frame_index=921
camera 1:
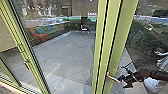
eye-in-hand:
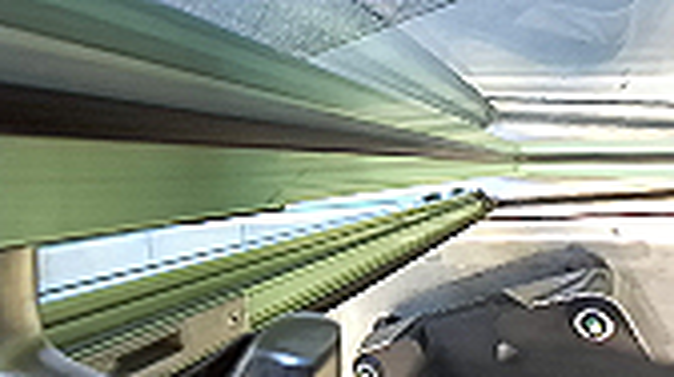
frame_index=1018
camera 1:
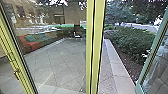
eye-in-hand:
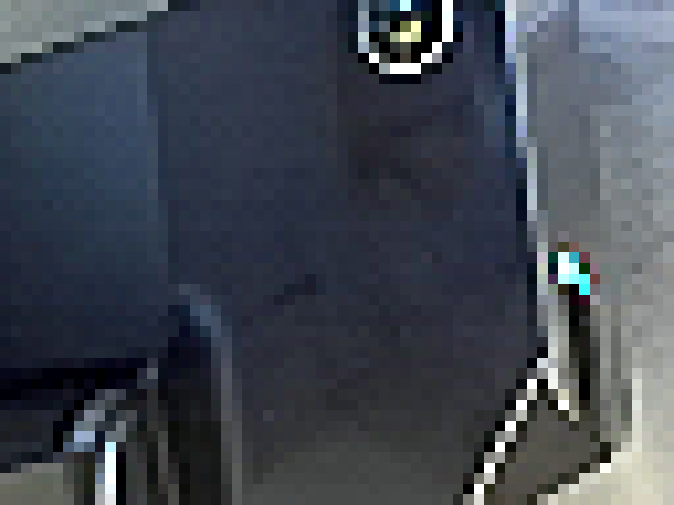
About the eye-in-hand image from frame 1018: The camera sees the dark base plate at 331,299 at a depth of 0.556 m.
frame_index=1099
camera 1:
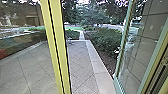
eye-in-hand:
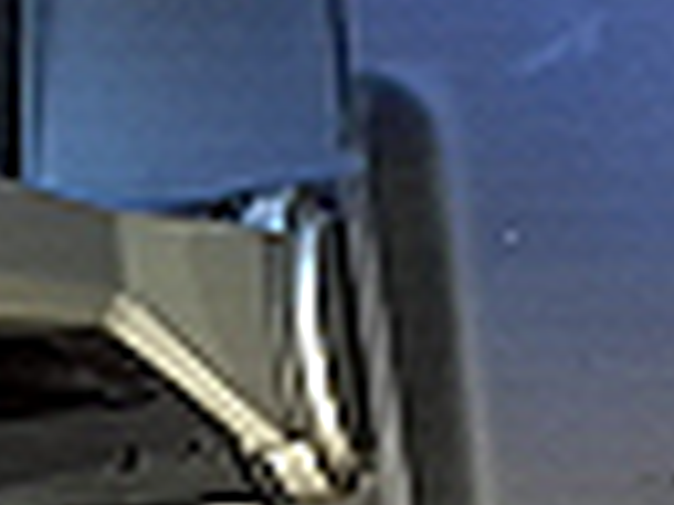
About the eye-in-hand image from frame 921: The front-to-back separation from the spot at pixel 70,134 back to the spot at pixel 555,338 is 0.536 m.
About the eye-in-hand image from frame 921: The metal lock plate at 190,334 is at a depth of 0.208 m.
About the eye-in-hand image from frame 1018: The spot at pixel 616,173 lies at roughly 0.743 m from the camera.
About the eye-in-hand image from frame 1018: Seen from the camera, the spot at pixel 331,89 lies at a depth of 0.556 m.
